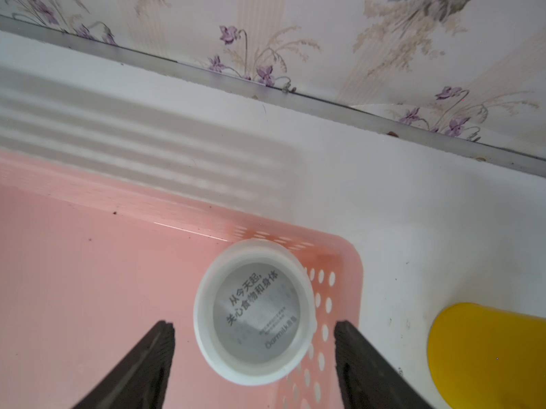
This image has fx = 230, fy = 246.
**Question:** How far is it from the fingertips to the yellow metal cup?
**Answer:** ~18.7 centimeters.

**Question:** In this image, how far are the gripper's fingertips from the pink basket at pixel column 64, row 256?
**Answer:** ~18.5 centimeters.

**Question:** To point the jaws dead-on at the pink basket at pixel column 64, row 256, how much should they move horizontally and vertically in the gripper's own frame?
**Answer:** 15.7 centimeters left and 3.6 centimeters down.

